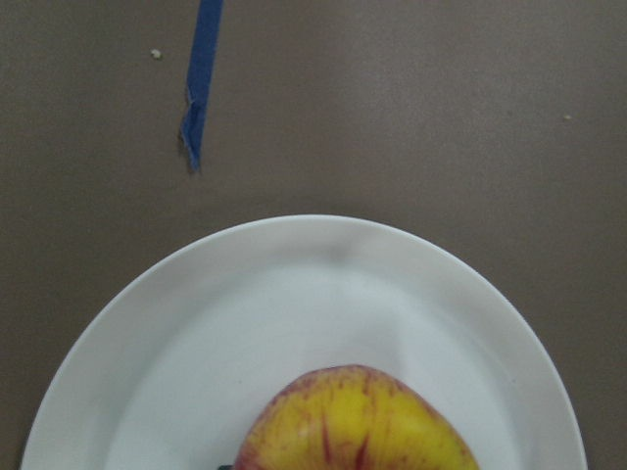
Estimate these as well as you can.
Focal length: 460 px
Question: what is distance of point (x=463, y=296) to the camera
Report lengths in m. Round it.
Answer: 0.17 m.

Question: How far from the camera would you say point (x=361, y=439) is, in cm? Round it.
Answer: 13 cm.

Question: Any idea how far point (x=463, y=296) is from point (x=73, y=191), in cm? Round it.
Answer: 15 cm.

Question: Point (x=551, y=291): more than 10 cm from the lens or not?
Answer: Yes.

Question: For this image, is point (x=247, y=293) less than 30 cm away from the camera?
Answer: Yes.

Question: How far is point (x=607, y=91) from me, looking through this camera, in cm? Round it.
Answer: 21 cm.

